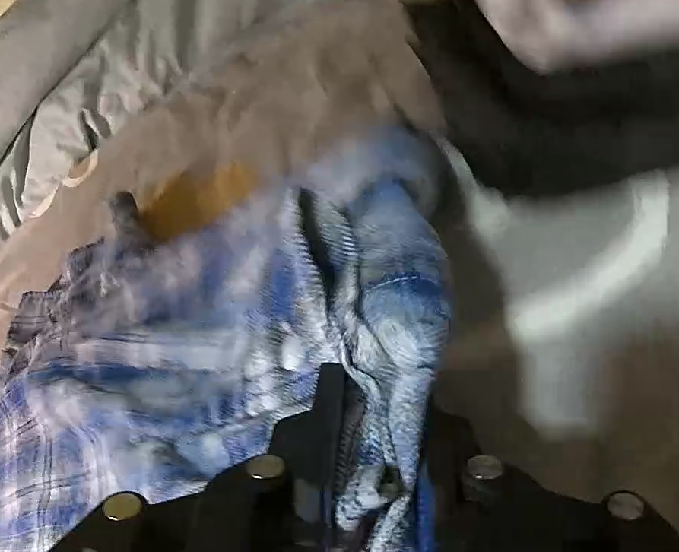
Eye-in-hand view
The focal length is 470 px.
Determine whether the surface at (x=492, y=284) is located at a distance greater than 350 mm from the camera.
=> no
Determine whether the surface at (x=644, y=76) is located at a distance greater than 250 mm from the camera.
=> no
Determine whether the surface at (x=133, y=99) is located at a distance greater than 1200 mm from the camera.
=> no
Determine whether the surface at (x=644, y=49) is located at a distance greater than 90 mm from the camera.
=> yes
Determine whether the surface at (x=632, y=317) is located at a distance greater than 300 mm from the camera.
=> no
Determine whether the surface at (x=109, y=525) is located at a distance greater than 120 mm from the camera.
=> no
